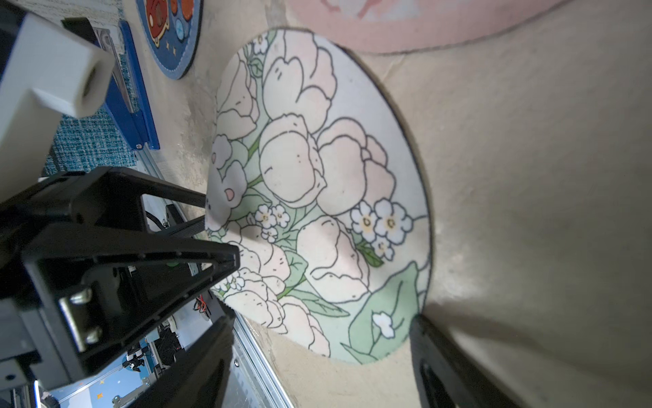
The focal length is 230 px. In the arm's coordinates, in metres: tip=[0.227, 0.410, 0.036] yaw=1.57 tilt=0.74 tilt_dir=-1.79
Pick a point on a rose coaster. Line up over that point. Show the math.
Rose coaster: at (315, 196)
Spot straight below the gripper: (361, 296)
Error right in the image ~ -0.029 m
Error up in the image ~ 0.044 m
Image right, in the arm's axes = (cos(yaw), sin(yaw)) = (cos(1.57), sin(1.57)) = (0.001, 1.000)
Image up, in the arm's axes = (-sin(yaw), cos(yaw)) = (-1.000, 0.001)
Move = error right * image right + error up * image up = -0.029 * (0.001, 1.000) + 0.044 * (-1.000, 0.001) = (-0.044, -0.029) m
Goal = tip + move = (0.227, 0.410) + (-0.044, -0.029) = (0.183, 0.381) m
Length of the move = sqrt((-0.044)**2 + (-0.029)**2) = 0.053 m
Lined up before moving (within 0.02 m)? 0.053 >= 0.02, so no
